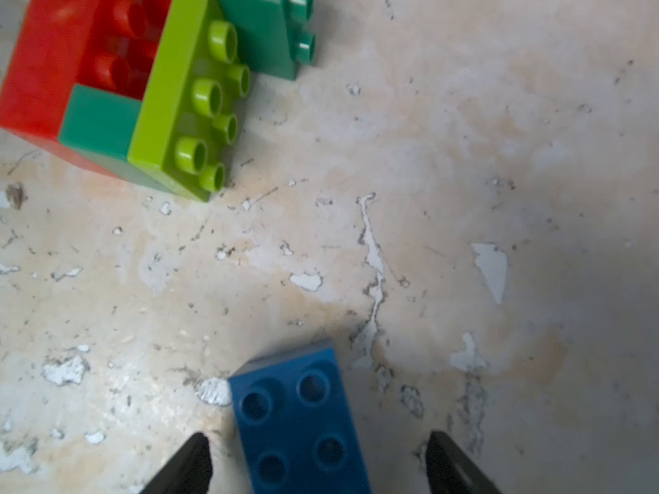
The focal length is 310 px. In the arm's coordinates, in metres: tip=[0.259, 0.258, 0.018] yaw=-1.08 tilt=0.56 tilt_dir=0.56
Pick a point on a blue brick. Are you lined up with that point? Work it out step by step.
Blue brick: pixel (290, 401)
Where the gripper would land: (311, 449)
Gap right in the image ≈ -0.006 m
Gap up in the image ≈ 0.016 m
Image right, in the arm's axes = (cos(yaw), sin(yaw)) = (cos(-1.08), sin(-1.08)) = (0.471, -0.882)
Image up, in the arm's axes = (-sin(yaw), cos(yaw)) = (0.882, 0.471)
Move = gap right × image right + gap up × image up = -0.006 × (0.471, -0.882) + 0.016 × (0.882, 0.471) = (0.011, 0.013) m
Goal = tip + move = (0.259, 0.258) + (0.011, 0.013) = (0.270, 0.271) m
Length of the move = √(0.011² + 0.013²) = 0.017 m
Lined up (within 0.02 m)? 0.017 < 0.02, so yes
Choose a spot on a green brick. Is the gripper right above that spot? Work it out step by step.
Green brick: pixel (188, 122)
Where the gripper would land: (311, 449)
Gap right in the image ≈ -0.034 m
Gap up in the image ≈ 0.086 m
Image right, in the arm's axes = (cos(yaw), sin(yaw)) = (cos(-1.08), sin(-1.08)) = (0.471, -0.882)
Image up, in the arm's axes = (-sin(yaw), cos(yaw)) = (0.882, 0.471)
Move = gap right × image right + gap up × image up = -0.034 × (0.471, -0.882) + 0.086 × (0.882, 0.471) = (0.060, 0.070) m
Goal = tip + move = (0.259, 0.258) + (0.060, 0.070) = (0.319, 0.328) m
Length of the move = √(0.060² + 0.070²) = 0.092 m
Lined up (within 0.02 m)? 0.092 ≥ 0.02, so no
